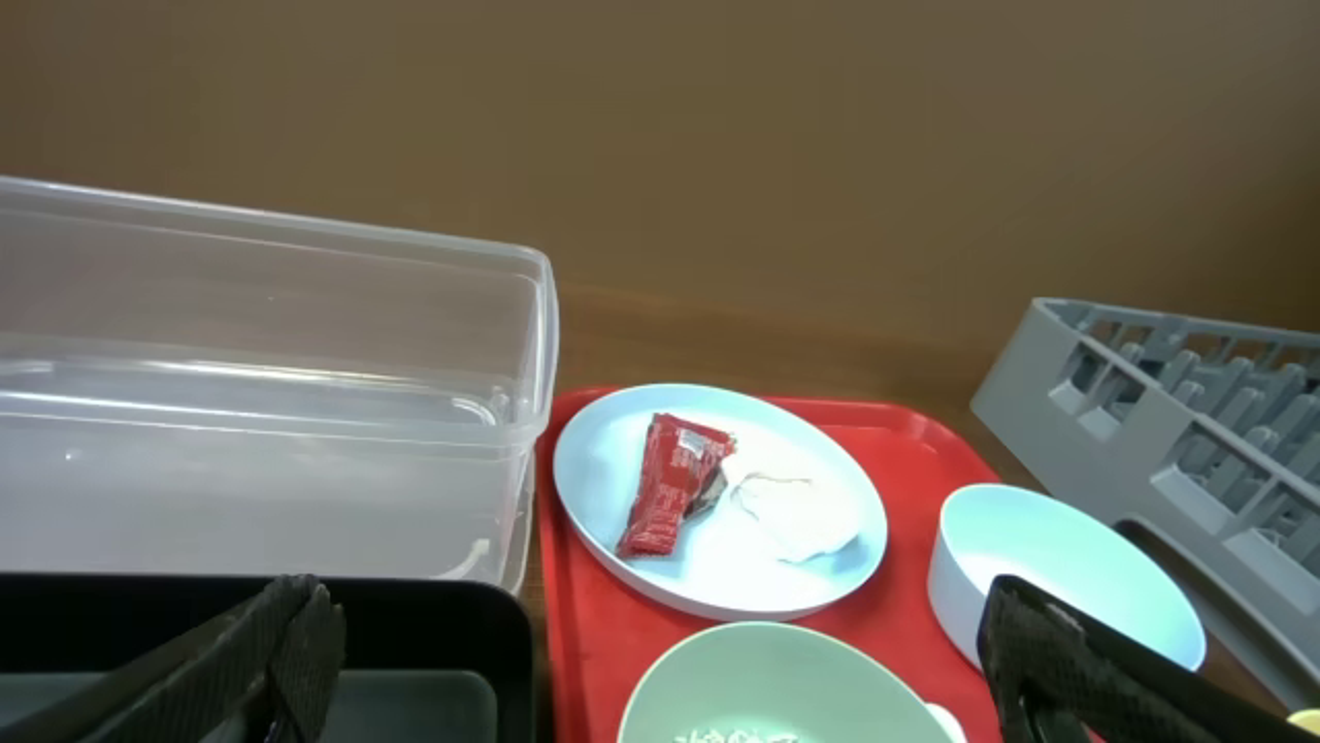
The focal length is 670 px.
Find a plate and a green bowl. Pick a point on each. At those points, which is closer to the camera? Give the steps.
Plate: pixel (722, 578), depth ≈ 32.8 cm
Green bowl: pixel (764, 677), depth ≈ 26.5 cm
Comparison: 26.5 < 32.8
Closer to the camera: green bowl
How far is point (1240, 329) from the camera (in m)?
0.55
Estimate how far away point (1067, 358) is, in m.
0.46
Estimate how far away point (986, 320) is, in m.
0.68
